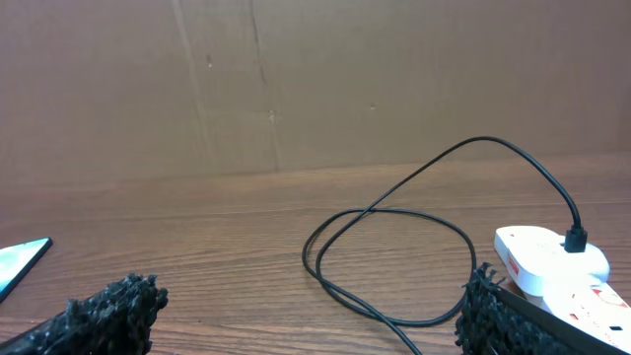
**How far forward of the tool tip is the white adapter, along the tool axis? Report lengths in cm.**
13.4 centimeters.

**Which way is the white adapter from the gripper, left or right?**
Right.

